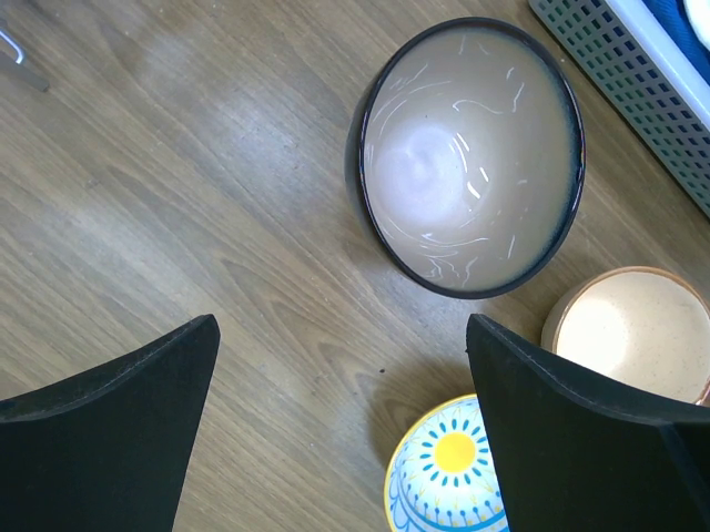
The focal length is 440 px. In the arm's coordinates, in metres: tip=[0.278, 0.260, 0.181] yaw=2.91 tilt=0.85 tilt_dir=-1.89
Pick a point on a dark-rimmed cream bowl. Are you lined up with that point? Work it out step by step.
Dark-rimmed cream bowl: at (467, 154)
Where the gripper would land if lowered vertically: (326, 291)
Offset right in the image ~ 0.072 m
Offset up in the image ~ 0.078 m
Image right, in the arm's axes = (cos(yaw), sin(yaw)) = (cos(2.91), sin(2.91)) = (-0.973, 0.230)
Image up, in the arm's axes = (-sin(yaw), cos(yaw)) = (-0.230, -0.973)
Move = offset right * image right + offset up * image up = 0.072 * (-0.973, 0.230) + 0.078 * (-0.230, -0.973) = (-0.088, -0.059) m
Goal = tip + move = (0.278, 0.260) + (-0.088, -0.059) = (0.190, 0.201) m
Length of the move = sqrt((-0.088)**2 + (-0.059)**2) = 0.106 m
Lined up (within 0.02 m)? 0.106 >= 0.02, so no
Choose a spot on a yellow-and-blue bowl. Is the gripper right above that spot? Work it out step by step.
Yellow-and-blue bowl: at (454, 471)
Where the gripper would land if lowered vertically: (326, 291)
Offset right in the image ~ 0.093 m
Offset up in the image ~ -0.135 m
Image right, in the arm's axes = (cos(yaw), sin(yaw)) = (cos(2.91), sin(2.91)) = (-0.973, 0.230)
Image up, in the arm's axes = (-sin(yaw), cos(yaw)) = (-0.230, -0.973)
Move = offset right * image right + offset up * image up = 0.093 * (-0.973, 0.230) + (-0.135) * (-0.230, -0.973) = (-0.059, 0.153) m
Goal = tip + move = (0.278, 0.260) + (-0.059, 0.153) = (0.219, 0.413) m
Length of the move = sqrt((-0.059)**2 + 0.153**2) = 0.164 m
Lined up (within 0.02 m)? 0.164 >= 0.02, so no
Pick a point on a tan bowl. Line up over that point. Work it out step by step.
Tan bowl: at (631, 331)
Where the gripper would land if lowered vertically: (326, 291)
Offset right in the image ~ 0.225 m
Offset up in the image ~ -0.033 m
Image right, in the arm's axes = (cos(yaw), sin(yaw)) = (cos(2.91), sin(2.91)) = (-0.973, 0.230)
Image up, in the arm's axes = (-sin(yaw), cos(yaw)) = (-0.230, -0.973)
Move = offset right * image right + offset up * image up = 0.225 * (-0.973, 0.230) + (-0.033) * (-0.230, -0.973) = (-0.211, 0.084) m
Goal = tip + move = (0.278, 0.260) + (-0.211, 0.084) = (0.067, 0.344) m
Length of the move = sqrt((-0.211)**2 + 0.084**2) = 0.227 m
Lined up already (within 0.02 m)? 0.227 >= 0.02, so no
